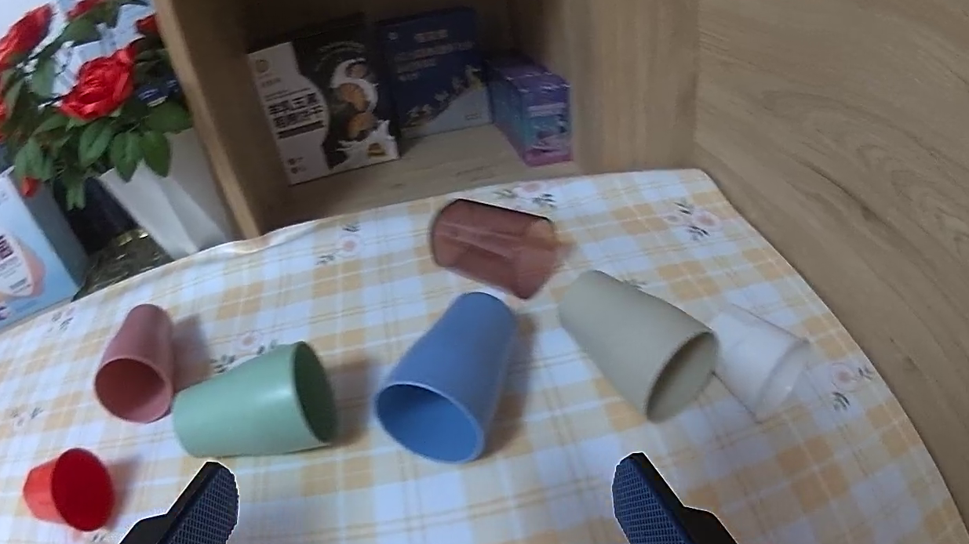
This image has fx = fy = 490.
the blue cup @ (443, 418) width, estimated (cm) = 6.3
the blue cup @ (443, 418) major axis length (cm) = 11.3
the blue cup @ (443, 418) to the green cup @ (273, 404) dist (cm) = 11.0
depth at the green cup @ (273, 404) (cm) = 28.5
